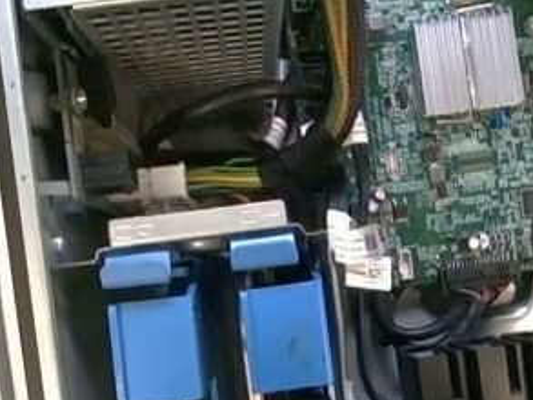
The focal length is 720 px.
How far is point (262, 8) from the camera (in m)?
0.187
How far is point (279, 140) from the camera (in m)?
0.322
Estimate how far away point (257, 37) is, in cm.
21.2
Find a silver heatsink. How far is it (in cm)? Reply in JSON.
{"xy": [468, 50], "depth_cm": 31.2}
